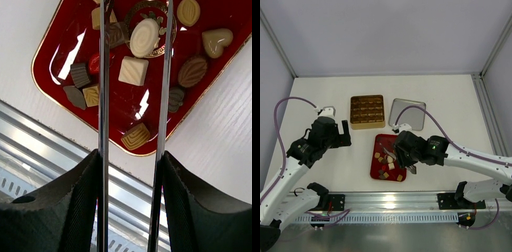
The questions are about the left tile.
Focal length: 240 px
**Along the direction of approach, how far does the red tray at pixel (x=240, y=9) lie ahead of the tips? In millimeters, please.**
144 mm.

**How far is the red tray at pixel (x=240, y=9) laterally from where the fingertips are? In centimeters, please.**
Right 10.0 cm.

